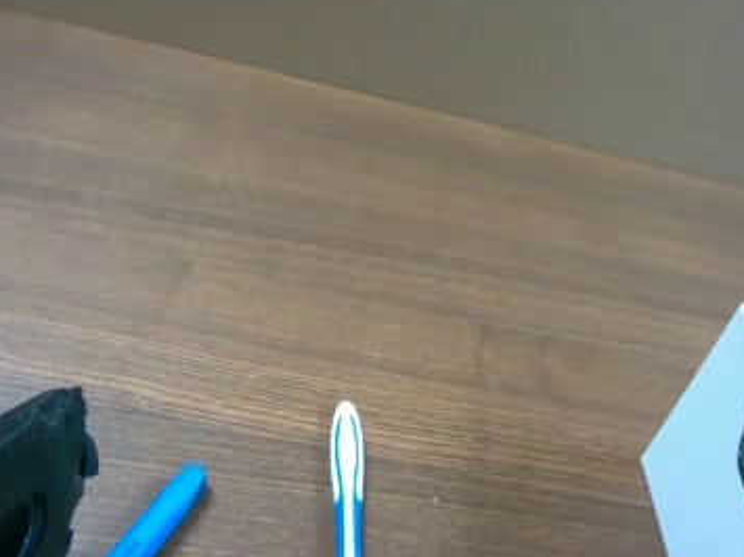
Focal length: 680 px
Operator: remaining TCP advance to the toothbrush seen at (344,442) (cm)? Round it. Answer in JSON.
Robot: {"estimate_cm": 14}
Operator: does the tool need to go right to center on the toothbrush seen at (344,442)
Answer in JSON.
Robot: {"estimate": false}
